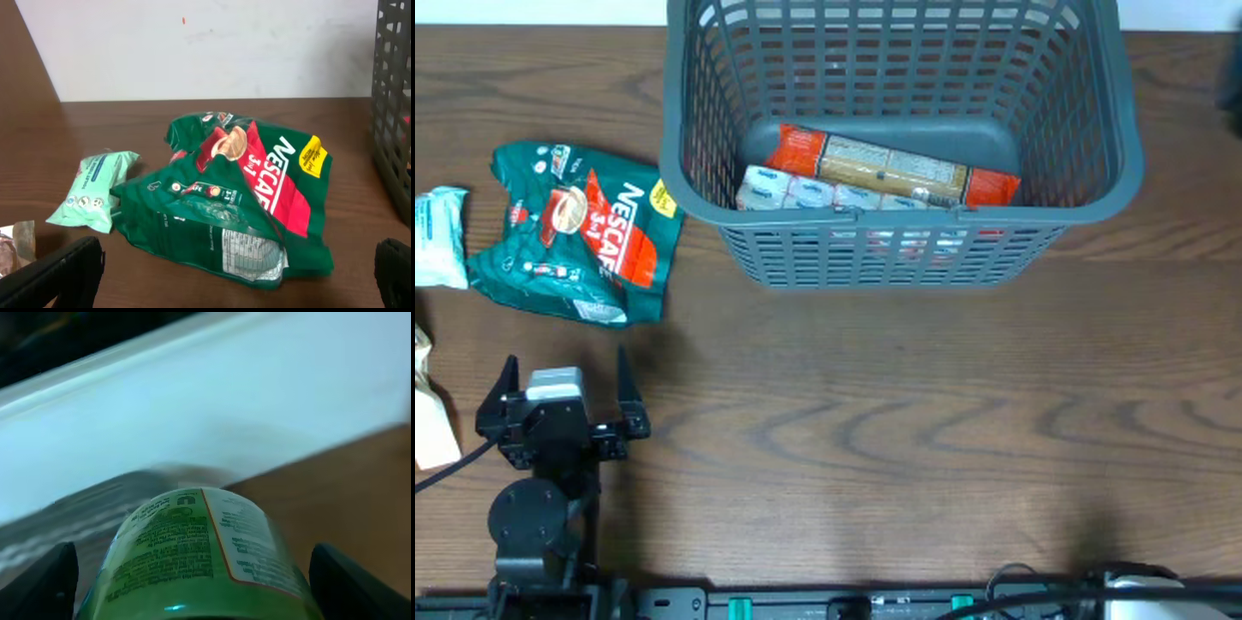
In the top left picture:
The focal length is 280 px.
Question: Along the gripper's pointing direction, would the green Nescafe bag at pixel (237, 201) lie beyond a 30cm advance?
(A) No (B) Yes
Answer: A

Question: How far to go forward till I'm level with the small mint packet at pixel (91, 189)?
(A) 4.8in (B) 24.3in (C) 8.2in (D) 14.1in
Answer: C

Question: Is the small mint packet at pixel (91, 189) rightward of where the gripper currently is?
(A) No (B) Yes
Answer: A

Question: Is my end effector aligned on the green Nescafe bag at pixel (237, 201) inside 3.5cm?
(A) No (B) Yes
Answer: A

